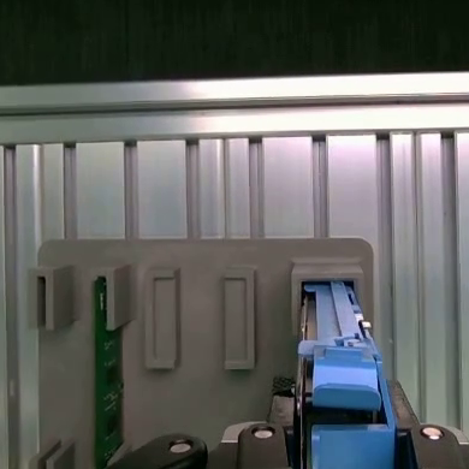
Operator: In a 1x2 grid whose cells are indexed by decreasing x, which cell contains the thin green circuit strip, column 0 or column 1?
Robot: column 1
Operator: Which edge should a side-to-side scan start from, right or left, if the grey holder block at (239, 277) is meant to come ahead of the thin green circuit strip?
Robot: right
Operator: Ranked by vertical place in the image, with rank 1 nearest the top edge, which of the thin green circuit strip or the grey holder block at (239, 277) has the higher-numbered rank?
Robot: the thin green circuit strip
